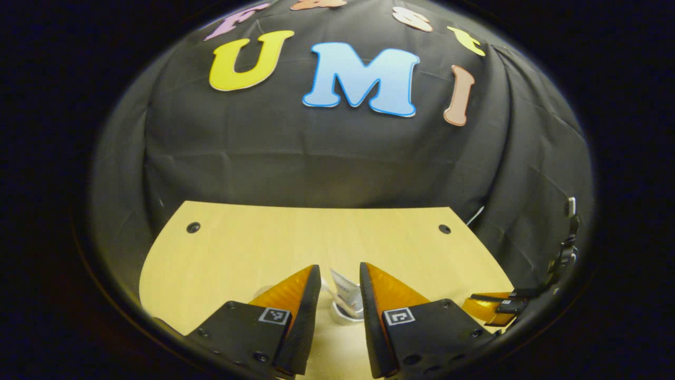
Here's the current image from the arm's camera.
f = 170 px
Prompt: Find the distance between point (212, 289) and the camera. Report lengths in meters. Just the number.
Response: 0.262

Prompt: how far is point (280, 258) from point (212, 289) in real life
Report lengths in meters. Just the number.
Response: 0.225

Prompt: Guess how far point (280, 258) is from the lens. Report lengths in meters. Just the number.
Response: 0.410

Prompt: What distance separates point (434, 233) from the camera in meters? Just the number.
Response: 0.544

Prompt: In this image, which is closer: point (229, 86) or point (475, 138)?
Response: point (229, 86)

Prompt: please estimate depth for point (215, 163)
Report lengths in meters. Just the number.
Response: 0.566

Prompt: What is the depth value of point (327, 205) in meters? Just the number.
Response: 0.723

